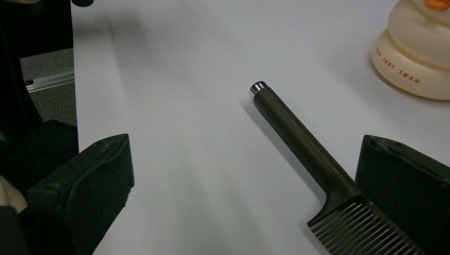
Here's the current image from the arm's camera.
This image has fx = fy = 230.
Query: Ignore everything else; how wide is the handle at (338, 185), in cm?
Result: Something like 1.9 cm.
